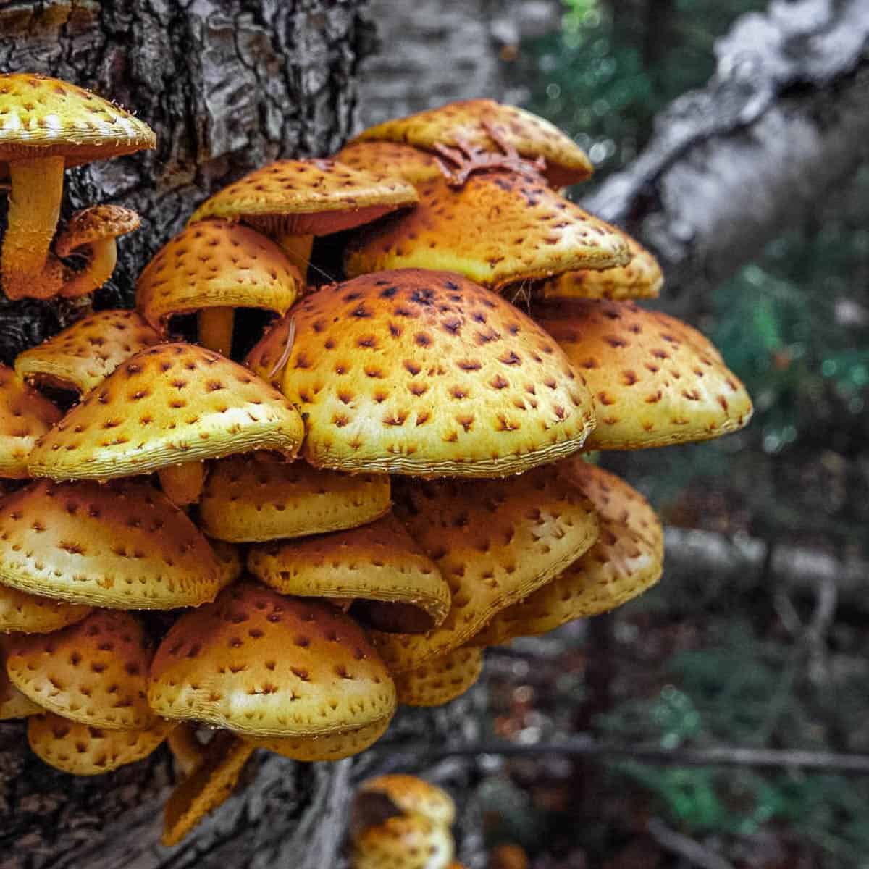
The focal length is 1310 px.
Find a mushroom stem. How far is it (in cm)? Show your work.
Position in the image: (92, 269)
Endpoints: (66, 297), (114, 239)
Span in pixels = √((114 − 66)² + (297 − 239)²) = 75 px
True span ≈ 2.2 cm
Depth = focal length × true span ÷ span in pixels = 1310 × 2.2 ÷ 75 = 38.4 cm
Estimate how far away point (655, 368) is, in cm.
40.4
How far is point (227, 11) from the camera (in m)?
0.42
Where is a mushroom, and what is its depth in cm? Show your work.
Position in the image: (430, 379)
Endpoints: (261, 345), (592, 416)
Span in pixels = √((592 − 261)² + (416 − 345)²) = 339 px
True span ≈ 9.1 cm
Depth = focal length × true span ÷ span in pixels = 1310 × 9.1 ÷ 339 = 35.2 cm
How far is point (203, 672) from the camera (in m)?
0.36
